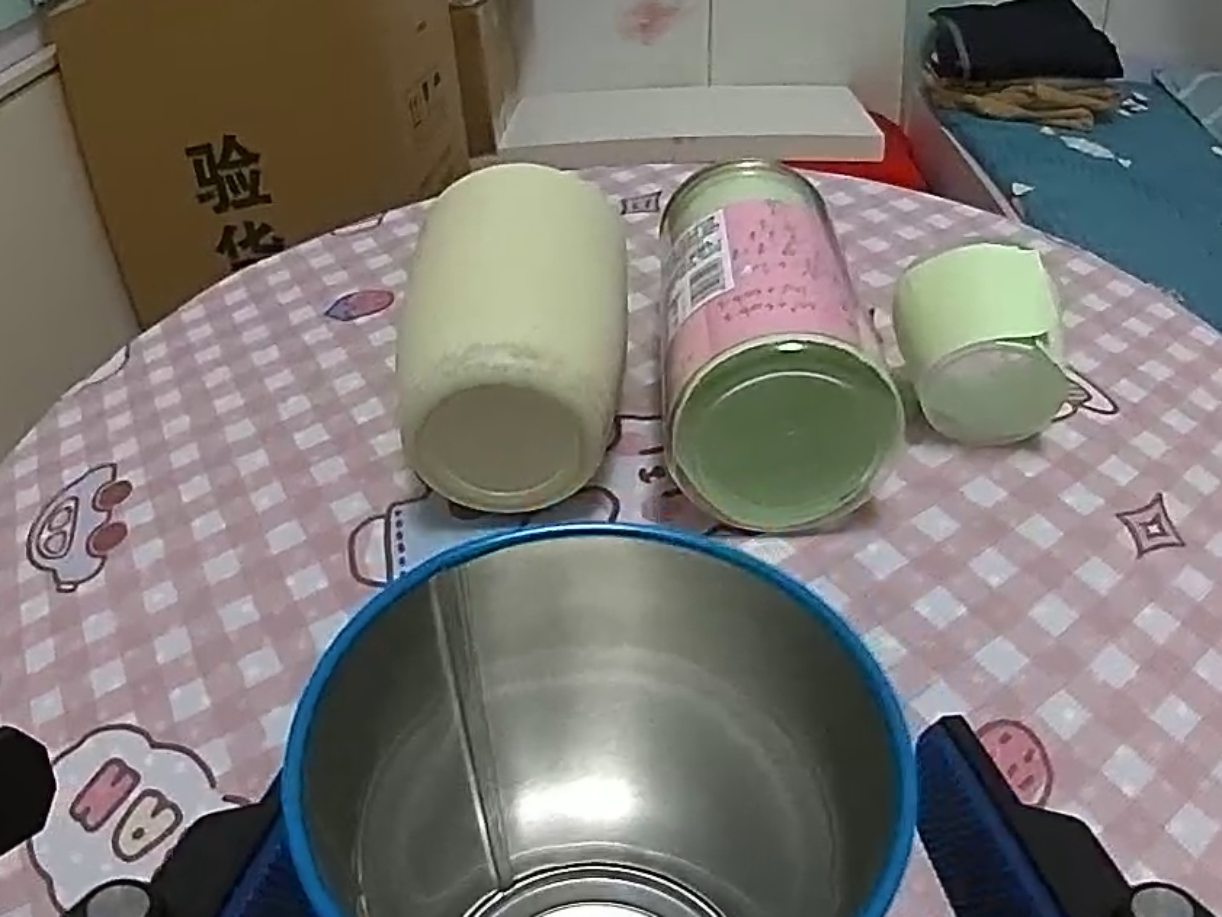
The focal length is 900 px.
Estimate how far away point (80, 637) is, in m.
0.250
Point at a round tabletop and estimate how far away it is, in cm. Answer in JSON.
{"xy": [1148, 664], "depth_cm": 22.1}
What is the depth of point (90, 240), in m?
1.003
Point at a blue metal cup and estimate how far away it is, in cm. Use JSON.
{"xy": [603, 839], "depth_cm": 14.6}
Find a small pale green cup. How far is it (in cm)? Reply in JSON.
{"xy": [981, 352], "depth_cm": 26.2}
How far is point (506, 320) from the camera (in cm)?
24.5
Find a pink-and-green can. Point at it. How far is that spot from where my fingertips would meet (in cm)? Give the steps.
Where the fingertips would meet: pixel (646, 740), depth ≈ 12.9 cm
Pink-and-green can: pixel (773, 352), depth ≈ 23.0 cm
Forward = object depth - fingertip depth = 23.0 - 12.9 = 10.1 cm
Right of the fingertips ≈ 3.4 cm
Down from the fingertips ≈ -7.3 cm
Straight-line distance = sqrt(forward^2 + right^2 + down^2) = sqrt(10.1^2 + 3.4^2 + (-7.3)^2) = 12.9 cm
